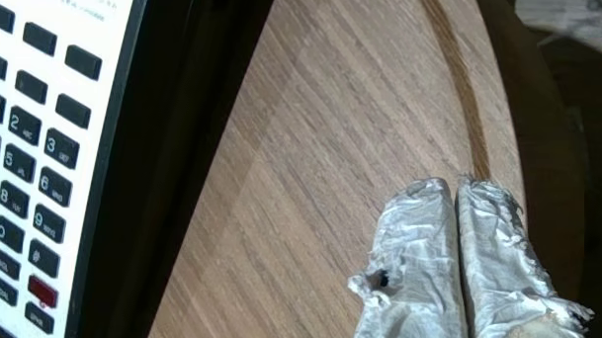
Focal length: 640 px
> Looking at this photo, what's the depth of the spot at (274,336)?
It's about 23.6 cm away.
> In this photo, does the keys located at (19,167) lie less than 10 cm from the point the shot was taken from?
no
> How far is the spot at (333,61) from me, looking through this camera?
Estimated at 21.9 cm.
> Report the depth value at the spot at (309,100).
The spot at (309,100) sits about 22.5 cm away.
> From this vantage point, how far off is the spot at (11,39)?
It's roughly 24.5 cm from the lens.
